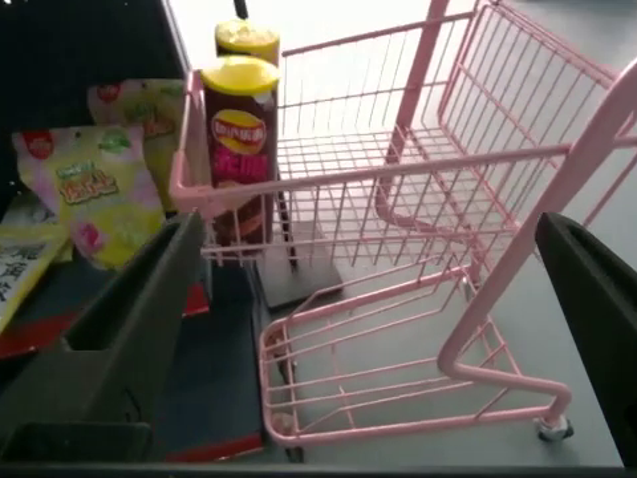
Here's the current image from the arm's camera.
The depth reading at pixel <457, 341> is 59.3 centimetres.
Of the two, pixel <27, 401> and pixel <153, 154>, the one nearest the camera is pixel <27, 401>.
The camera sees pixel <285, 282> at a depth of 125.3 centimetres.
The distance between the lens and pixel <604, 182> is 155.8 centimetres.
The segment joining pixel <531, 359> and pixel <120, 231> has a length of 100.2 centimetres.
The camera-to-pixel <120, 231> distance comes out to 61.2 centimetres.
